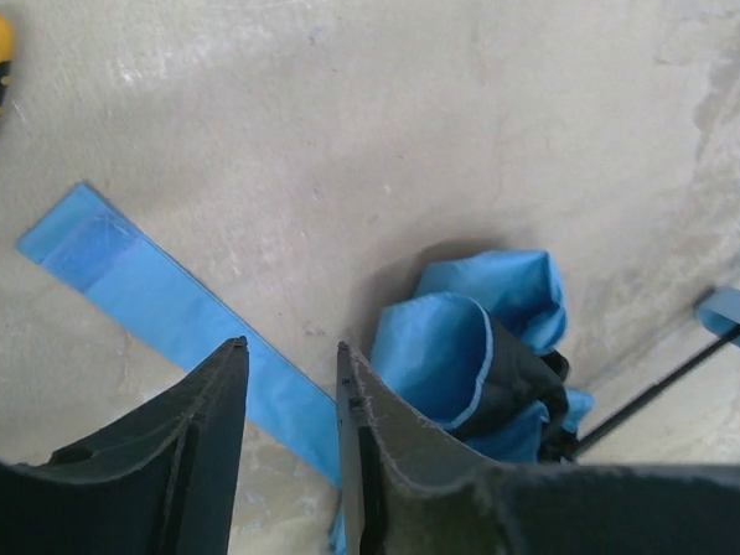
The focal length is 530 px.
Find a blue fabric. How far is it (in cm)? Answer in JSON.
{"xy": [83, 242], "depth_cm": 18.2}
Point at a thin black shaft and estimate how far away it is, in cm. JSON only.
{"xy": [650, 394], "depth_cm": 35.2}
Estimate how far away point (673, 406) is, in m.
0.39
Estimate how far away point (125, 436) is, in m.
0.08
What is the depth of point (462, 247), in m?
0.25
